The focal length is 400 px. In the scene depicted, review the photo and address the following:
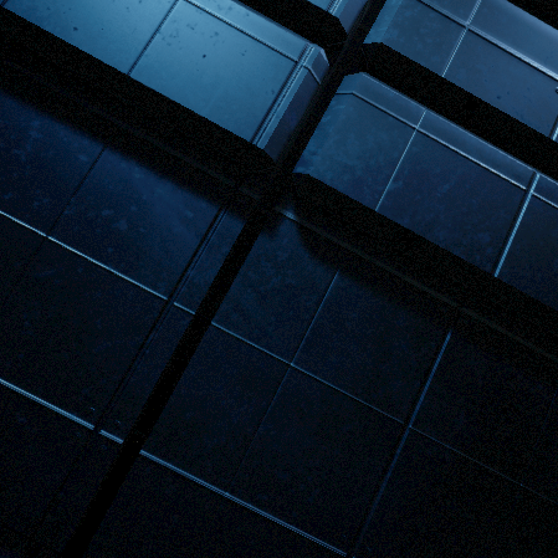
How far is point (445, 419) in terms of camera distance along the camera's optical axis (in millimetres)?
2300

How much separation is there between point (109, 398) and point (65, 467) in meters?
0.39

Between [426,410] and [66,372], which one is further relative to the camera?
[426,410]

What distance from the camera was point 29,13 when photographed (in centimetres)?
206

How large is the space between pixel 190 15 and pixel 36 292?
172cm

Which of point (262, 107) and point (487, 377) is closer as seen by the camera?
point (262, 107)

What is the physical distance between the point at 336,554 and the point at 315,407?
772 millimetres

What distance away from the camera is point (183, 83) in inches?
82.9

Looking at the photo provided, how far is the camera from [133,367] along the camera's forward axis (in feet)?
7.13

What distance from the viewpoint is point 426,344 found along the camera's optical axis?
233cm

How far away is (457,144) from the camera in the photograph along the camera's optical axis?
2220mm

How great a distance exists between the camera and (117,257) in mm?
2211

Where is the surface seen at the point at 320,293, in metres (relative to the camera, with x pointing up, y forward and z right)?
(-0.08, 2.29, 0.24)

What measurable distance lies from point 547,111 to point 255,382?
7.67 ft

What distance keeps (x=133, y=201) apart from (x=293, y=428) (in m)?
1.54

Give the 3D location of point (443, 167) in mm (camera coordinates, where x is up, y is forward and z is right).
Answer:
(635, 2200, 930)

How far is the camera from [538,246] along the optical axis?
7.26ft

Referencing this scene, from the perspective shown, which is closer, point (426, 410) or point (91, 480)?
point (91, 480)

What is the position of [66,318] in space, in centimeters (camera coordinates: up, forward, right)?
(-21, 216, -113)

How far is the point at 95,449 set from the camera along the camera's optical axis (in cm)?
212

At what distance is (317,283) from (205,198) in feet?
2.66
